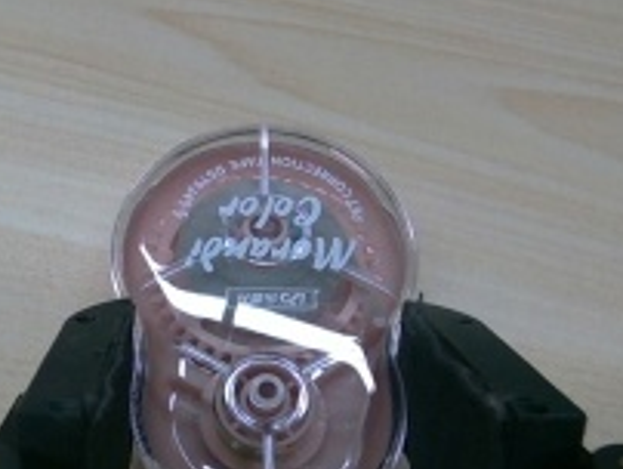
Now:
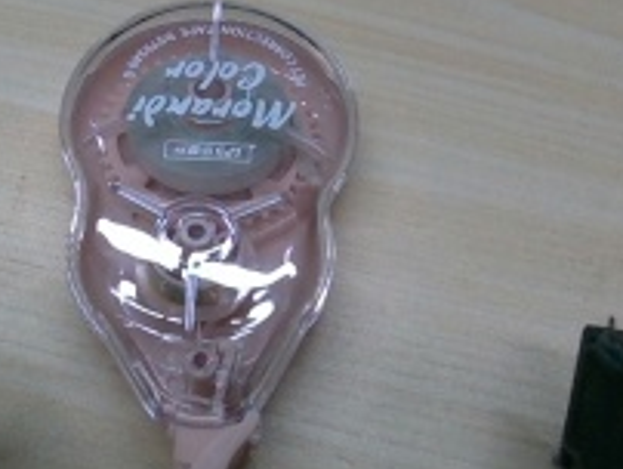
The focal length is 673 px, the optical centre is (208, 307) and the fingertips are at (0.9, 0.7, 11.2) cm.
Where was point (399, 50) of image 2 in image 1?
[437, 179]
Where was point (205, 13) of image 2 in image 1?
[253, 143]
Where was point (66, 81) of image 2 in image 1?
[117, 217]
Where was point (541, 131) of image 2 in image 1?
[575, 266]
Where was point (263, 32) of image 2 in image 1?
[314, 162]
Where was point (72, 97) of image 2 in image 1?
[124, 236]
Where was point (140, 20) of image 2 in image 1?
[188, 149]
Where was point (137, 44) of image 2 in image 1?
[187, 179]
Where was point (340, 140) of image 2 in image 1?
[399, 276]
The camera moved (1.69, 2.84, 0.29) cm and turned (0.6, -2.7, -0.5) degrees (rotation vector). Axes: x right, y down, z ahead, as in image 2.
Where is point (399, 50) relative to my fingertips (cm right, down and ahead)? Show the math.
Same point in image 1: (437, 179)
Lens distortion: small
Corrected for the turn = (437, 179) rotated by (-0.6, 2.7, 0.5) degrees = (474, 186)
Shift in y = 186 - 50 = 136 px
Pixels from centre = 186 - 307 = -121 px
Depth = (focal length × move down - pixels from centre × move ahead) / shift = (673 × 2.84 - (-121) × 0.29) / 136 = (1911.32 - (-35.09)) / 136 = 1946.41 / 136 = 14.3 cm
Right of the camera = (x - centre x) × depth / focal length = (399 - 208) × 14.3 / 673 = 4.1 cm
Down from the camera = (y - centre y) × depth / focal length = (50 - 307) × 14.3 / 673 = -5.5 cm
Offset = (right, down, depth) - fingertips = (4.1, -5.5, 14.3) - (0.9, 0.7, 11.2) = (3.2, -6.2, 3.1) cm
Would closing now pinch that exact spot? no
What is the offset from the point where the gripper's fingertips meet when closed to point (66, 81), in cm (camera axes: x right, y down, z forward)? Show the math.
Same point in image 1: (117, 217)
Lens distortion: small
Corrected for the turn = (117, 217) rotated by (-0.6, 2.7, 0.5) degrees = (150, 224)
Shift in y = 224 - 81 = 143 px
Pixels from centre = 224 - 307 = -83 px
Depth = (focal length × move down - pixels from centre × move ahead) / shift = (673 × 2.84 - (-83) × 0.29) / 143 = (1911.32 - (-24.07)) / 143 = 1935.39 / 143 = 13.5 cm
Right of the camera = (x - centre x) × depth / focal length = (66 - 208) × 13.5 / 673 = -2.8 cm
Down from the camera = (y - centre y) × depth / focal length = (81 - 307) × 13.5 / 673 = -4.5 cm
Offset = (right, down, depth) - fingertips = (-2.8, -4.5, 13.5) - (0.9, 0.7, 11.2) = (-3.7, -5.2, 2.3) cm
Would closing now pinch that exact spot? no
